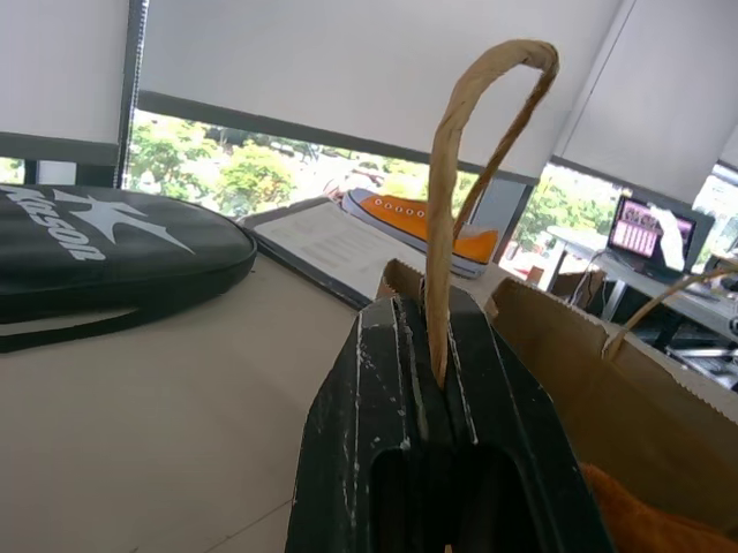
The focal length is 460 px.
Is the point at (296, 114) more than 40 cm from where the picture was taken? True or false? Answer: true
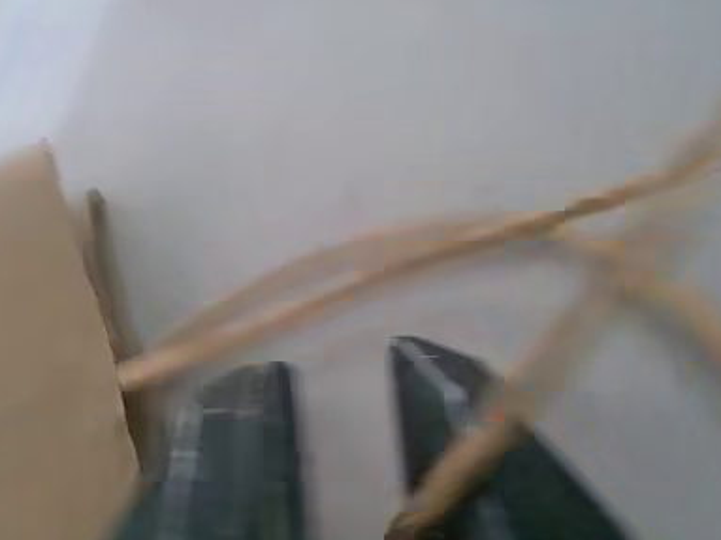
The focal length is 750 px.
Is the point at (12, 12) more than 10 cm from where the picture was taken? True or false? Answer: true
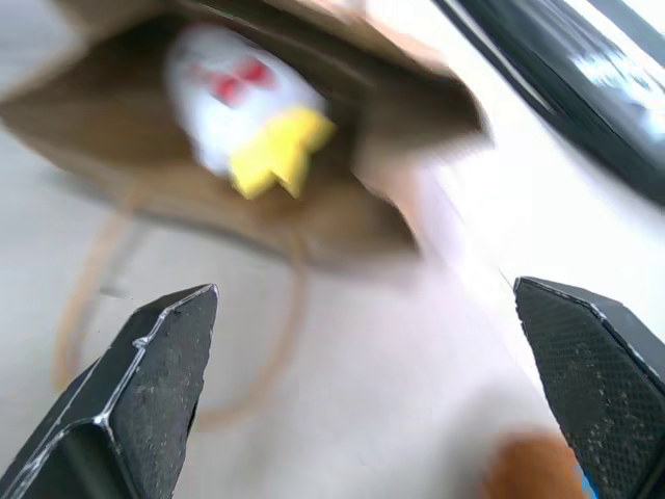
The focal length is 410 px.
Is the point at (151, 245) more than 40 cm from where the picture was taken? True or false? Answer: false
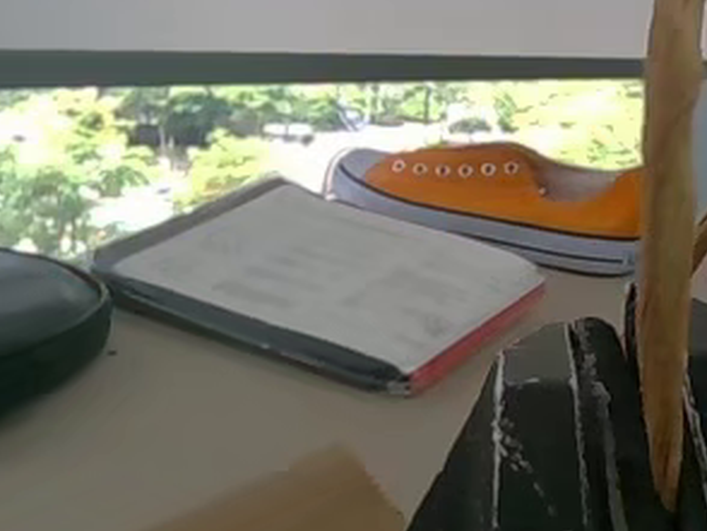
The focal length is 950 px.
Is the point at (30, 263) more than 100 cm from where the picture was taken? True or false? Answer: false
